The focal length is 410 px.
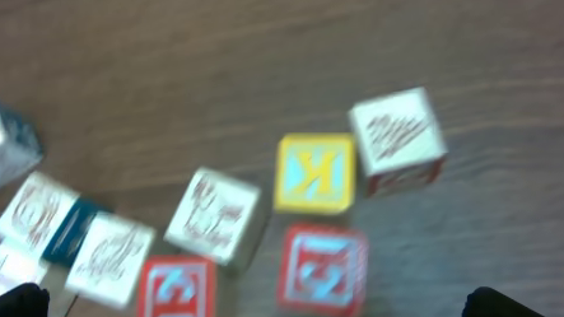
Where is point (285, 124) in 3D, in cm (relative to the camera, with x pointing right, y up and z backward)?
(0.2, 1.7, -20.7)

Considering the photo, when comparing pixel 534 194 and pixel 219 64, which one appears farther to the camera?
pixel 219 64

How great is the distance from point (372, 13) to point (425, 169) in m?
0.10

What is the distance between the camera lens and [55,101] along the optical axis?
0.783 feet

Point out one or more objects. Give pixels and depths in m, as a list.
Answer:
- yellow cube (315,173): 0.163 m

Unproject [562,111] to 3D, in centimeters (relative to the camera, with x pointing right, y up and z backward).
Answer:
(12.5, 2.1, -18.7)

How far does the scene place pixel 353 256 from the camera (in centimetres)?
14.9

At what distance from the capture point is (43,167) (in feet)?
0.73

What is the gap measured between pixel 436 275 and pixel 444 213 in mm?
27

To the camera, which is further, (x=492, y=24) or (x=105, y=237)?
(x=492, y=24)

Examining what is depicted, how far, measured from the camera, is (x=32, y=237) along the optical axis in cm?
17.3

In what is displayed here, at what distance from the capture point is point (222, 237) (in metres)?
0.16

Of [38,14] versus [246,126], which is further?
[38,14]

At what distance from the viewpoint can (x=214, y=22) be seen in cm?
24.1

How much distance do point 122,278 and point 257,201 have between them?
0.06m

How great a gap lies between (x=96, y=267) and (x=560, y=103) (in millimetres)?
213

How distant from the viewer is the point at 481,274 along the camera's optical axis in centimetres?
16.7

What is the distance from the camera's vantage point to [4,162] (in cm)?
20.8
